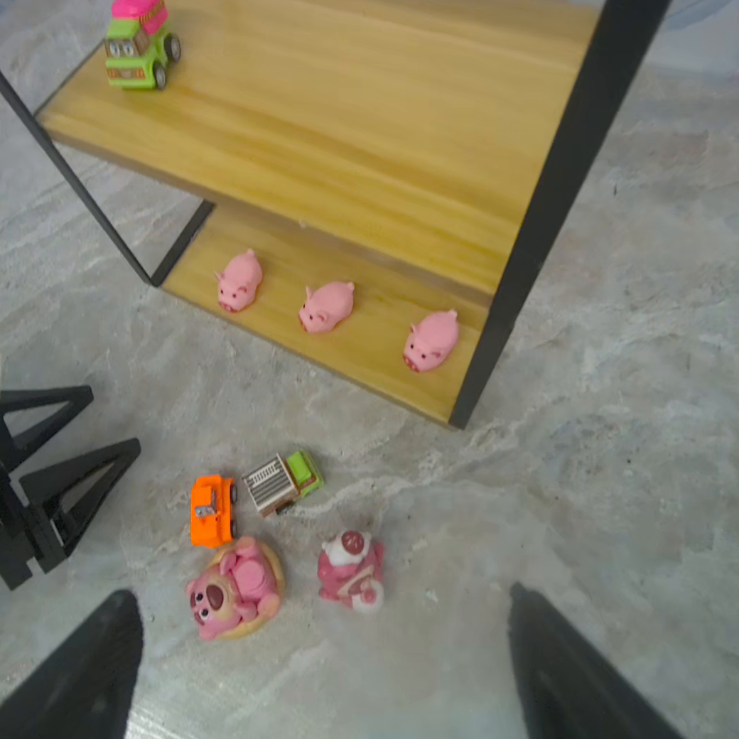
sideways and up-down gripper shift to the pink-green car at (x=141, y=40): left 0.098 meters / up 0.109 meters
the boxy grey-green car at (x=282, y=484) left or right of hand: left
the boxy grey-green car at (x=282, y=484) depth value: 0.321 meters
